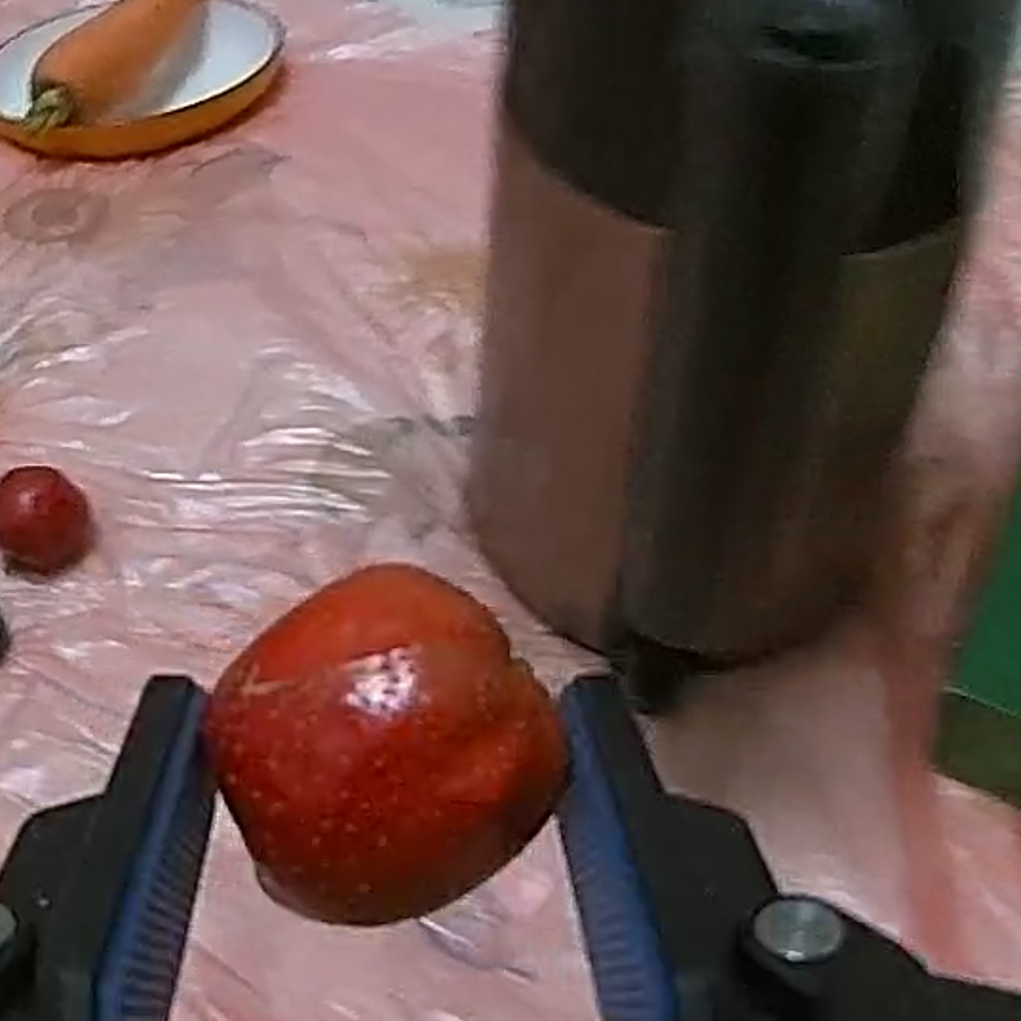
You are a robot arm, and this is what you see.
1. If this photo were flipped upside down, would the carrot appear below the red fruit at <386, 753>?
Yes.
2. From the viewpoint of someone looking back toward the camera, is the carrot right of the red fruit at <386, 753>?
Yes.
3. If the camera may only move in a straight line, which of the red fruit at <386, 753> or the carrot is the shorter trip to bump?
The red fruit.
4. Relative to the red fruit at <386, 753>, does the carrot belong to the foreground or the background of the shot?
The background.
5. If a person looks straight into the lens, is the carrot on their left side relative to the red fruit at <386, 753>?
No.
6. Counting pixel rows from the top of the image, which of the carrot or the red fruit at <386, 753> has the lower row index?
The carrot.
